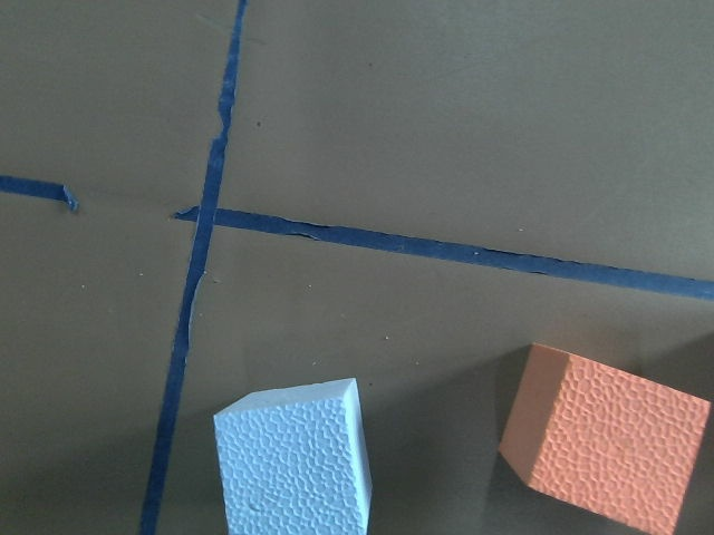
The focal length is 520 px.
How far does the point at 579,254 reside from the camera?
280 mm

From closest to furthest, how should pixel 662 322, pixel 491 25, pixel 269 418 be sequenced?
1. pixel 269 418
2. pixel 662 322
3. pixel 491 25

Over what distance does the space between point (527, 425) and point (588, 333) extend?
0.07 m

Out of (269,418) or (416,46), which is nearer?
(269,418)

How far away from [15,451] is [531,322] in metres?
0.30

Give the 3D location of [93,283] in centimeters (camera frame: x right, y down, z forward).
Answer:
(-15.5, 1.0, 30.0)

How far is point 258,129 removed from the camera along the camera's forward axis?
30.0cm

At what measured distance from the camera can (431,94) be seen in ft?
0.96

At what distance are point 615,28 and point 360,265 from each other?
0.641ft

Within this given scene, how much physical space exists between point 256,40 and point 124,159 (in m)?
0.10

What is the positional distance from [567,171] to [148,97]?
0.25 metres

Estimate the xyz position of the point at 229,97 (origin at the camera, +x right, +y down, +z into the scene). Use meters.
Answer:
(-0.076, -0.099, 0.303)

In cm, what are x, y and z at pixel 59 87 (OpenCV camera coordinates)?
(-18.1, -10.8, 31.2)

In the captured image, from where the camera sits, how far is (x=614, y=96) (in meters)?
0.29

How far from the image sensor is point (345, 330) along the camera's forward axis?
28.7cm

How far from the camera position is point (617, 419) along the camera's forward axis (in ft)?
0.70

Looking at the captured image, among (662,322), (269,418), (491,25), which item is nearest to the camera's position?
(269,418)

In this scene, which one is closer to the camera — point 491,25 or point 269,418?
point 269,418

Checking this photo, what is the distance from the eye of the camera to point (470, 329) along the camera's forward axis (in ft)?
0.92

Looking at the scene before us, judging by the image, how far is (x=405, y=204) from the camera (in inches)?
11.42

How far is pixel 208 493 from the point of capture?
0.938 ft

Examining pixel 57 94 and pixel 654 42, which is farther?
pixel 57 94

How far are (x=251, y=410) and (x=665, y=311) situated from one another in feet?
0.72
